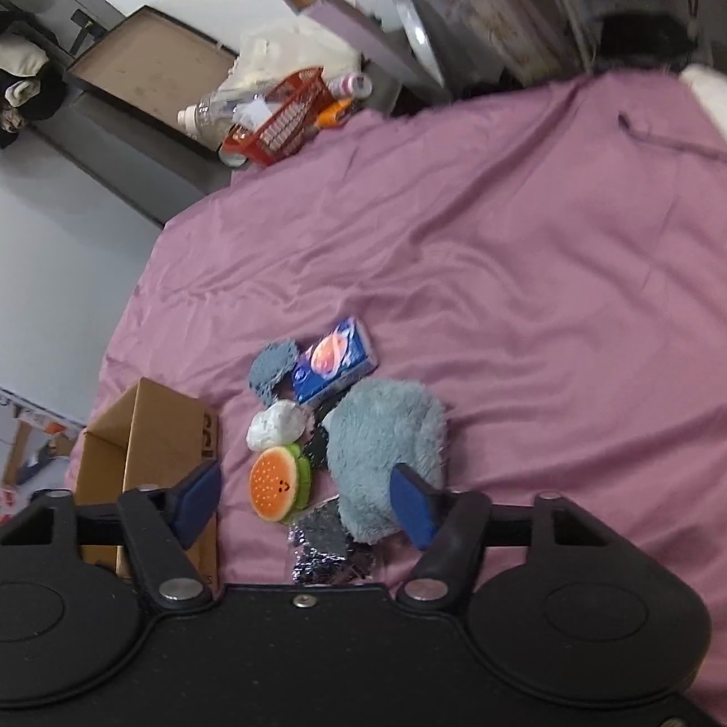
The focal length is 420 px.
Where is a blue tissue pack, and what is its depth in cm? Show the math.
Location: (341, 359)
Edges: (293, 386), (368, 339)
Size in pixels = sqrt((368 - 293)^2 + (386 - 339)^2) = 89 px
True size ≈ 7.2 cm
Depth = focal length * true size / size in pixels = 420 * 7.2 / 89 = 34.0 cm
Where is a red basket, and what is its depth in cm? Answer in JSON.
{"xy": [303, 91], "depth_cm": 55.6}
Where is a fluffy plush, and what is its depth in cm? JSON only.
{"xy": [381, 425], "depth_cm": 22.0}
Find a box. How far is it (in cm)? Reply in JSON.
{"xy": [157, 433], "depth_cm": 35.0}
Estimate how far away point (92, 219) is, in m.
1.471
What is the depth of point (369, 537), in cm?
22.5
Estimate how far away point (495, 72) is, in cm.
67.7
